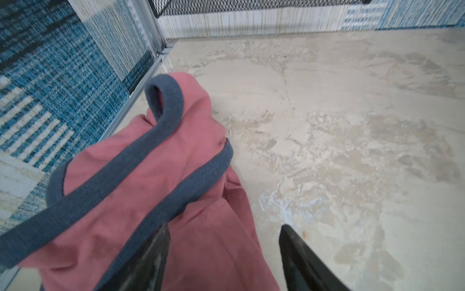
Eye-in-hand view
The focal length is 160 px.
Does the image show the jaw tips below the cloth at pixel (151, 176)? Yes.
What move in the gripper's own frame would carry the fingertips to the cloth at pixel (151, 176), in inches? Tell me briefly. Move 2.3 in to the left, 0.2 in up and 1.8 in forward.
